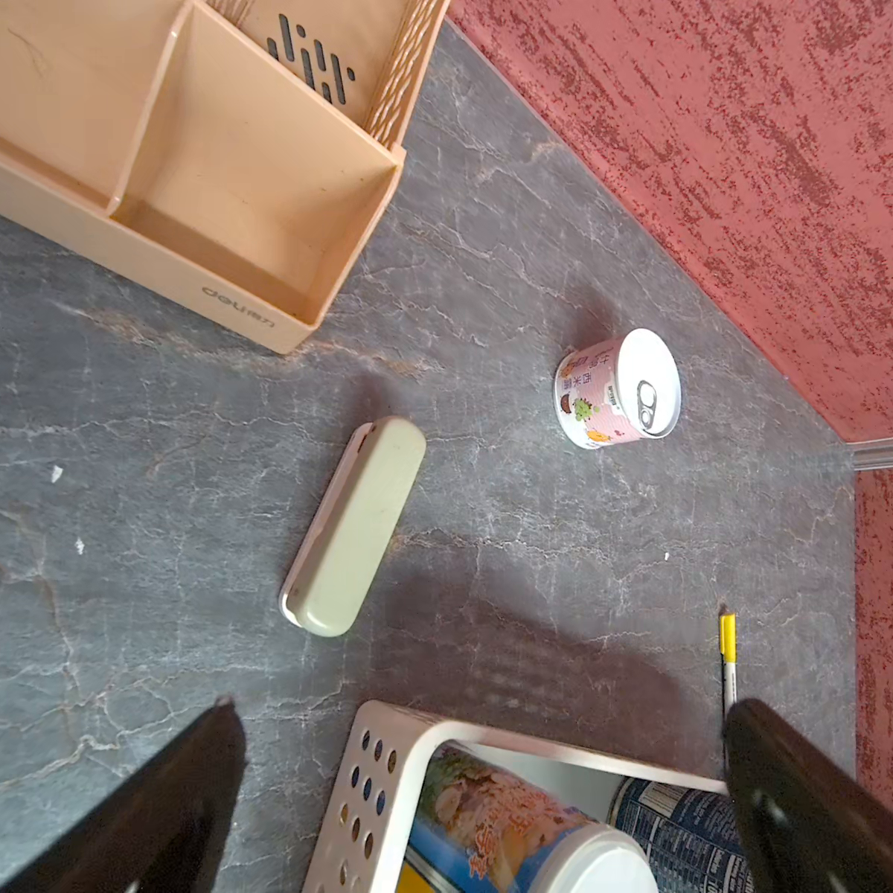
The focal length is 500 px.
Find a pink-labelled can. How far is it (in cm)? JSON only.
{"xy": [615, 382], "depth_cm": 34.3}
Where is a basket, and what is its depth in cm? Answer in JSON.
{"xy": [199, 156], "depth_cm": 23.3}
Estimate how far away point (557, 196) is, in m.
0.422
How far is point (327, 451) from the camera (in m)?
0.274
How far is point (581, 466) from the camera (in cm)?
39.7
